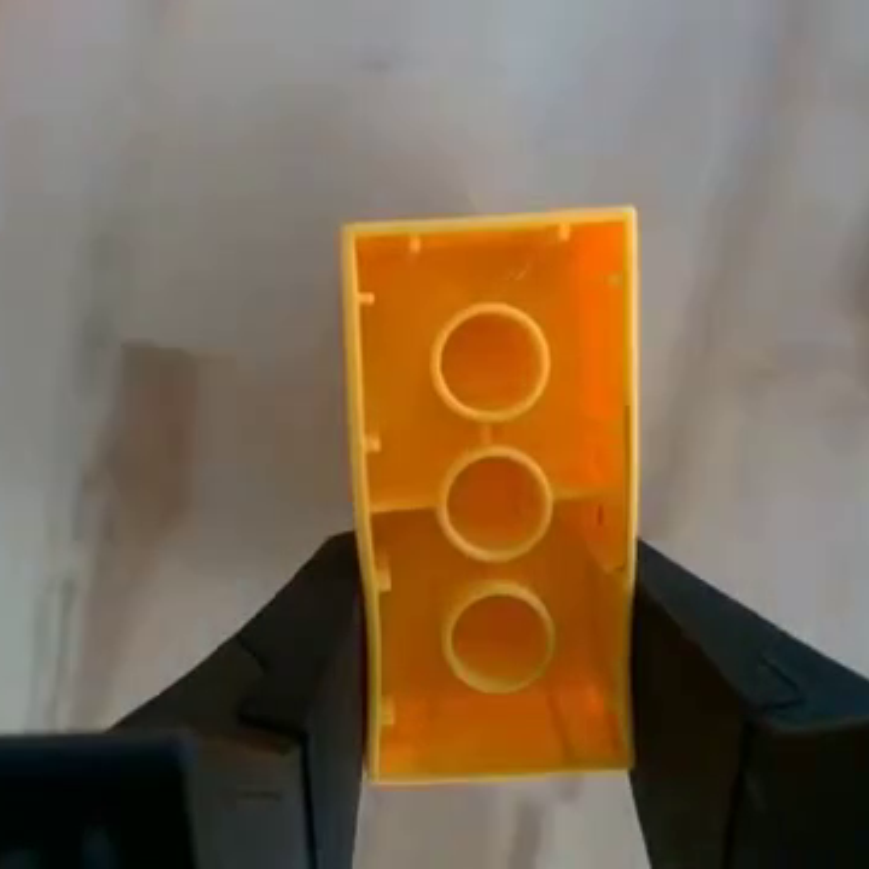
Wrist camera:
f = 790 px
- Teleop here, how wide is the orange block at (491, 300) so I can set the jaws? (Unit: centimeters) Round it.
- 3 cm
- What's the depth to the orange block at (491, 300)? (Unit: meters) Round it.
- Close to 0.09 m.
